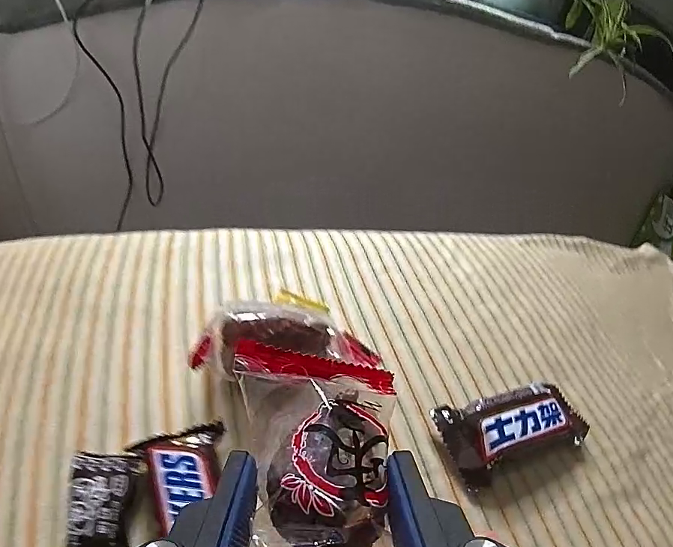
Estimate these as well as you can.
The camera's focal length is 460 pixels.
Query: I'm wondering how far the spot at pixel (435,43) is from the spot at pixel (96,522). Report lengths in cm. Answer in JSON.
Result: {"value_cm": 60.9}
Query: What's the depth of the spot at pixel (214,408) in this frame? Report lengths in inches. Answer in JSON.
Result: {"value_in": 7.3}
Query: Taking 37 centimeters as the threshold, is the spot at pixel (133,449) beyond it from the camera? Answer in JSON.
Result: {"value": false}
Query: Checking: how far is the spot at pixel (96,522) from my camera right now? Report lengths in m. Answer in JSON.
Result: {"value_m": 0.124}
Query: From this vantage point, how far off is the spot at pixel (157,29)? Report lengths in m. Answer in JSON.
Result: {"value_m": 0.457}
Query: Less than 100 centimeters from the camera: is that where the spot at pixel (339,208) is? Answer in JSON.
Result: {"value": true}
